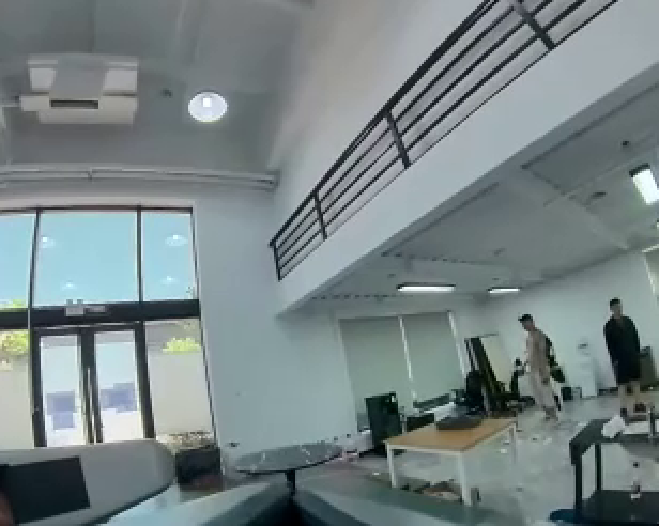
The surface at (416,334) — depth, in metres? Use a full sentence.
In camera coordinates, the surface at (416,334) has a depth of 6.56 meters.
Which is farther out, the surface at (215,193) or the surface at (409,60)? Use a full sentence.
Out of the surface at (215,193) and the surface at (409,60), the one further from the camera is the surface at (215,193).
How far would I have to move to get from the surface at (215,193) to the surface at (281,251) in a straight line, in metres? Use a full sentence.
Measured point to point, the surface at (215,193) and the surface at (281,251) are 1.56 meters apart.
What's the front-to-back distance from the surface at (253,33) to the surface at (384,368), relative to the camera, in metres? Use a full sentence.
The additional distance from the camera to the surface at (384,368), beyond the surface at (253,33), is 1.62 meters.
